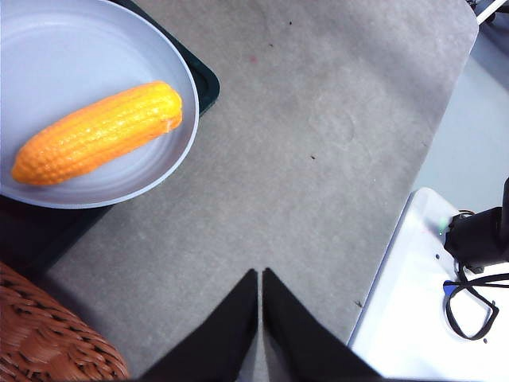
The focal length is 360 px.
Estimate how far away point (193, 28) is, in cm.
40.8
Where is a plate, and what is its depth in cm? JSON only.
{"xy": [73, 53], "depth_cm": 33.3}
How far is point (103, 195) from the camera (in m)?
0.29
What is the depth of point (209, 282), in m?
0.32
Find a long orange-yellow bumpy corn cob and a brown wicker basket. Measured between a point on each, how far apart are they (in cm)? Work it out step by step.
Long orange-yellow bumpy corn cob: at (110, 127), depth ≈ 29.1 cm
Brown wicker basket: at (46, 344), depth ≈ 21.8 cm
Gap in the image plane ≈ 14.3 cm
Depth gap = 29.1 - 21.8 = 7.3 cm
Total distance = √(gap in the image plane² + depth gap²) = √(14.3² + 7.3²) = 16.1 cm
